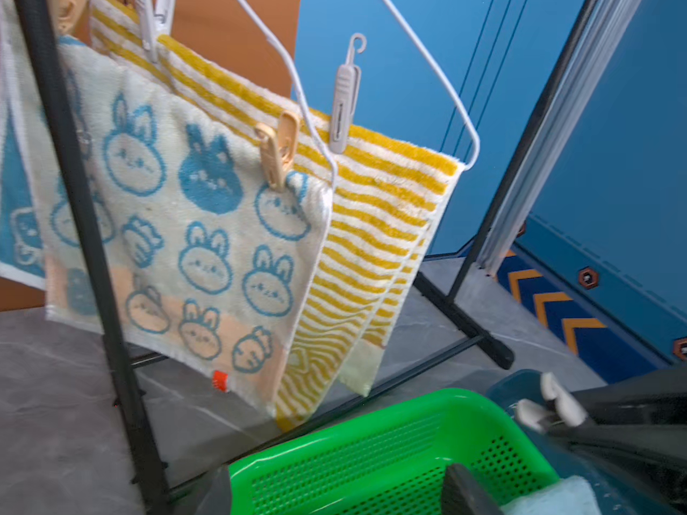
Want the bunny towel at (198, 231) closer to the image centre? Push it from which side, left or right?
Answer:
left
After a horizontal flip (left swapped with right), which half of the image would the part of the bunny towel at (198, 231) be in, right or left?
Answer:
right
